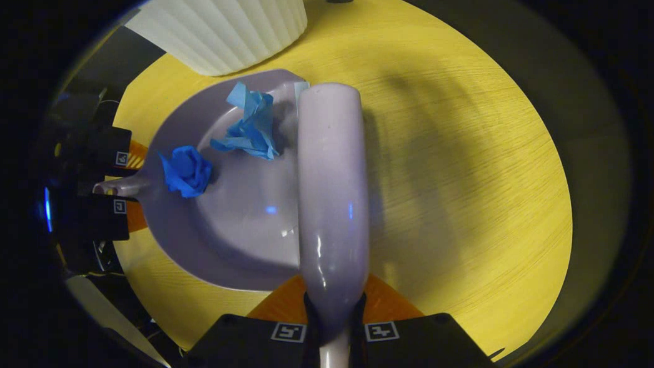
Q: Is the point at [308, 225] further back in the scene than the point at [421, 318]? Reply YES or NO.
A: YES
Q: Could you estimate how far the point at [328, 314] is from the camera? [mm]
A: about 85mm
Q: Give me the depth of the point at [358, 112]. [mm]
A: about 115mm
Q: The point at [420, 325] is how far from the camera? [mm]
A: about 57mm
